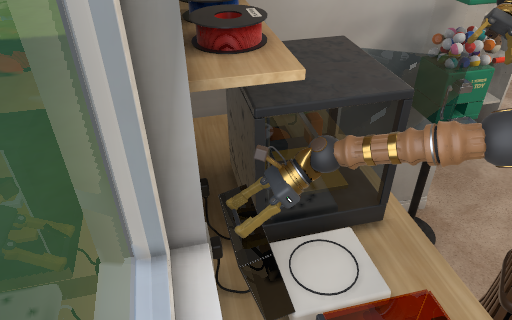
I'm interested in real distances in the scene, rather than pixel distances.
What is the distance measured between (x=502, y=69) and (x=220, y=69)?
8.994 feet

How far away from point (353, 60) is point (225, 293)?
682 mm

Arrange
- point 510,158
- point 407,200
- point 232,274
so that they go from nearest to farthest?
point 510,158
point 232,274
point 407,200

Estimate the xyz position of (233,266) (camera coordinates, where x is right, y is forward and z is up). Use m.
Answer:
(-0.059, 1.025, -0.277)

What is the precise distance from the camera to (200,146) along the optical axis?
1.487 m

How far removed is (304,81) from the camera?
0.942 m

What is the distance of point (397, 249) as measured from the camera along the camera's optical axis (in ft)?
3.500

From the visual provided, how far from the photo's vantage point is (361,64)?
3.358 ft

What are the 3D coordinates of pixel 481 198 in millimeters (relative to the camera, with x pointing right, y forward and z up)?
(1443, 2522, -246)

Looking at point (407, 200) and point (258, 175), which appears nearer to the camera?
point (258, 175)

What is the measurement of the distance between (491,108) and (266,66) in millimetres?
2770

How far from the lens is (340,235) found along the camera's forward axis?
1.036m

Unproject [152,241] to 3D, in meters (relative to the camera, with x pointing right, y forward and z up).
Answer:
(-0.164, 0.625, -0.129)

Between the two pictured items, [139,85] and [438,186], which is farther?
[438,186]

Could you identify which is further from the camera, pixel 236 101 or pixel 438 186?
pixel 438 186

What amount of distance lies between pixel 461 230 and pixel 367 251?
1534 mm

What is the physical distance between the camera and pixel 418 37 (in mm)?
1766

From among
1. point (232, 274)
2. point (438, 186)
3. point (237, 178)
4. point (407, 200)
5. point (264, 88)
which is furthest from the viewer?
point (438, 186)

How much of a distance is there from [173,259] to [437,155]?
0.481 metres

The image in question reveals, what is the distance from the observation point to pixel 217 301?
63.7cm

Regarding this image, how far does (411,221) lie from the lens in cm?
115.3

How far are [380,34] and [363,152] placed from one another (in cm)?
120.7

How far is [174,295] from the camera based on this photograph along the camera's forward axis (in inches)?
25.49
